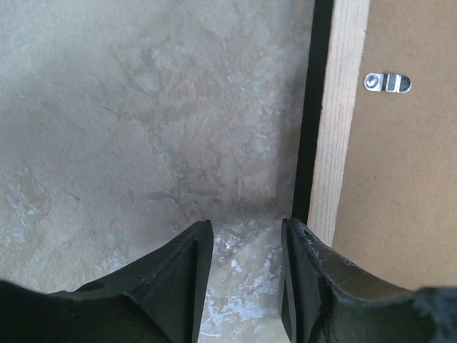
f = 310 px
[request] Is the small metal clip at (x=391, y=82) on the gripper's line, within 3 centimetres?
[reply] No
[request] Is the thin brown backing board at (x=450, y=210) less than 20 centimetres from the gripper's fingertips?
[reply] Yes
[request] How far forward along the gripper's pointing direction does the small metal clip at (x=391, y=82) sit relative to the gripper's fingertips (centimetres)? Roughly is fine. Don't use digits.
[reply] Five centimetres
